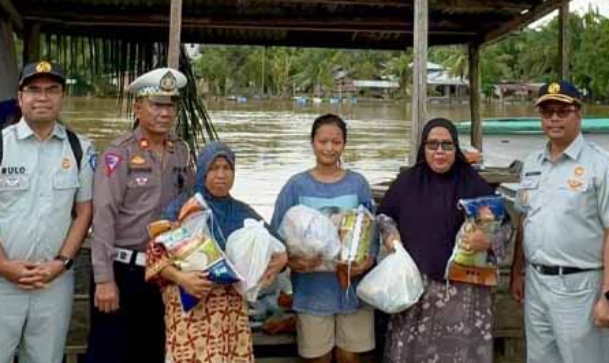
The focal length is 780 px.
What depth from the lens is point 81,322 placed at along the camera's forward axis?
419 cm

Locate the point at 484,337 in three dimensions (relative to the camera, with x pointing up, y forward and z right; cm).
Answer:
(-73, 355, 84)

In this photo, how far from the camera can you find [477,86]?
905cm

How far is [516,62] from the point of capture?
192 ft

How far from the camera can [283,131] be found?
30325 mm

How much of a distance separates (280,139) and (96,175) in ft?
74.5

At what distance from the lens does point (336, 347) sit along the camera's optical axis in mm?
3632

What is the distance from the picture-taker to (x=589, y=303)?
127 inches

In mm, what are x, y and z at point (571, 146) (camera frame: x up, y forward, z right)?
(155, 3361, 1180)

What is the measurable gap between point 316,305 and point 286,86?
69563mm

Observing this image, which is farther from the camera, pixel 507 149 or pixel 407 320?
pixel 507 149

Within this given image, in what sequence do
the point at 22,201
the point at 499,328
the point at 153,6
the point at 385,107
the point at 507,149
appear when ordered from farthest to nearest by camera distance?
the point at 385,107 > the point at 507,149 > the point at 153,6 > the point at 499,328 > the point at 22,201

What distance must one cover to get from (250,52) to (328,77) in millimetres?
8298

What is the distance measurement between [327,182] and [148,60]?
5.56m

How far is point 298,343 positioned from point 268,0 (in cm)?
408

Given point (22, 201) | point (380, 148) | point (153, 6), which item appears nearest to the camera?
point (22, 201)

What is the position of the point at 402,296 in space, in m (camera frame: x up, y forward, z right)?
(-0.50, 3.30, 0.42)

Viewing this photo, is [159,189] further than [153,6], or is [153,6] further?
[153,6]

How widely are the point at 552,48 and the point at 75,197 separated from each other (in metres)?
51.9

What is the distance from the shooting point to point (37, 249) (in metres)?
3.30

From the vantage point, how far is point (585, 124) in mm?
21351

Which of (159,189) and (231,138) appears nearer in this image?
(159,189)

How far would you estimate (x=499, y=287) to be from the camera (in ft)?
14.4
